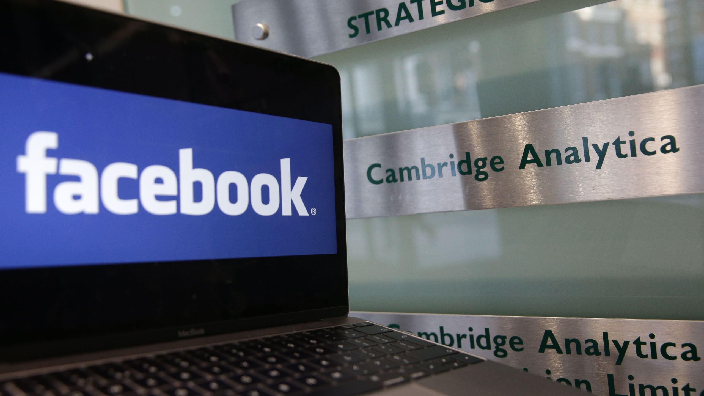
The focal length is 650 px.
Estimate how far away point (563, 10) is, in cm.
60.6
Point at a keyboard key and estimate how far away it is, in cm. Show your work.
Location: (431, 352)
Endpoints: (407, 354), (455, 351)
Apparent size = √((455 − 407)² + (354 − 351)²) = 48 px
Physical size ≈ 3.4 cm
Distance from the camera = focal length × physical size ÷ apparent size = 650 × 3.4 ÷ 48 = 46.0 cm
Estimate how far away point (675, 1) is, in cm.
55.7
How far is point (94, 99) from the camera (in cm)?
43.8
